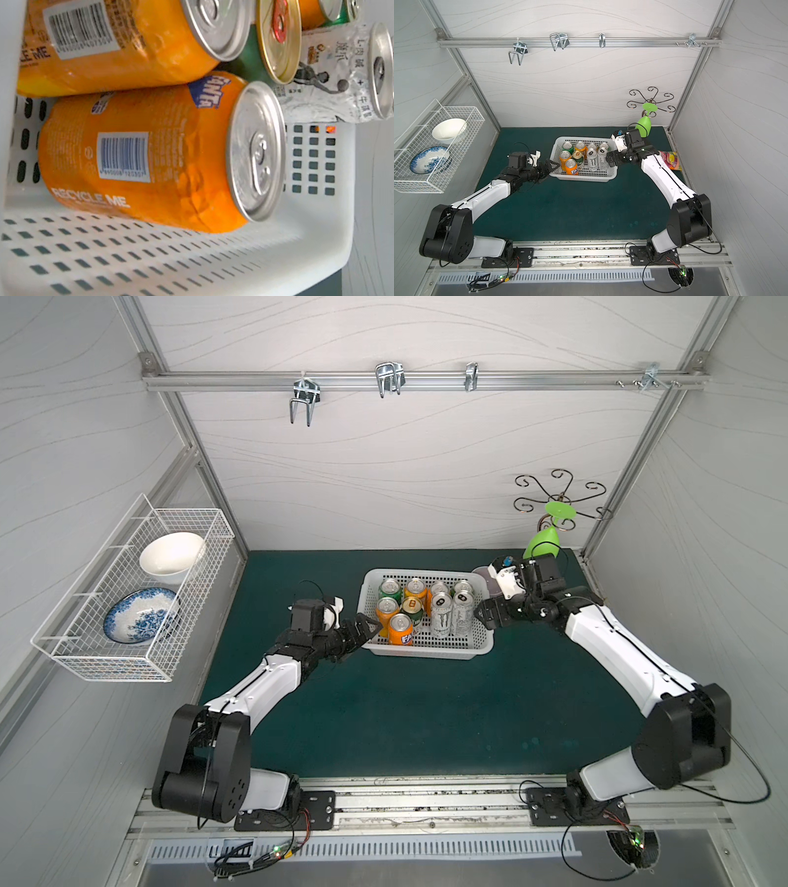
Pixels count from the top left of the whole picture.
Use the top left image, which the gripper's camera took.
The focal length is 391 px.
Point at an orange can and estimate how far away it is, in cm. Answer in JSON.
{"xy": [140, 159], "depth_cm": 15.6}
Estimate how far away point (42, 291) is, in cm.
12.7
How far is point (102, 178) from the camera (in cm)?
17.0
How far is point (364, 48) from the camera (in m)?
0.21
